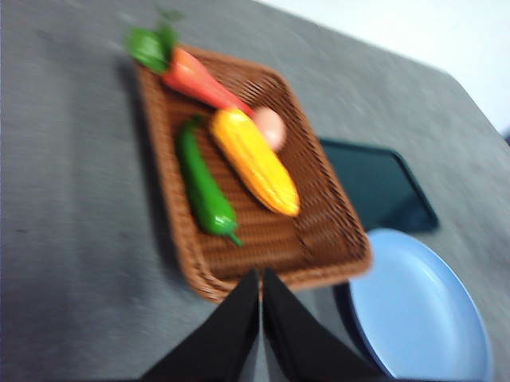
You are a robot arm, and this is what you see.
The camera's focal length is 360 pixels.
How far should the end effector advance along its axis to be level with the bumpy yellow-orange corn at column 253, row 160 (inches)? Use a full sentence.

The remaining forward travel before the fingers are even with the bumpy yellow-orange corn at column 253, row 160 is 9.9 inches.

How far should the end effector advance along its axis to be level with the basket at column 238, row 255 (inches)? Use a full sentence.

The remaining forward travel before the fingers are even with the basket at column 238, row 255 is 7.9 inches.

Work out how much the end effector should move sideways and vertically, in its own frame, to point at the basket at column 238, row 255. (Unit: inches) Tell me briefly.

You'd move 0.9 inches to the left and 4.3 inches down.

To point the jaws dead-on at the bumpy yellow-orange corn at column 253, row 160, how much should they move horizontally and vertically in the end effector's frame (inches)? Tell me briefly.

Go 0.3 inches to the left and 1.1 inches down.

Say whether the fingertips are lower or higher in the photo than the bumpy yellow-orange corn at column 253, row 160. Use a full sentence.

In the photo, the fingertips appear lower than the bumpy yellow-orange corn at column 253, row 160.

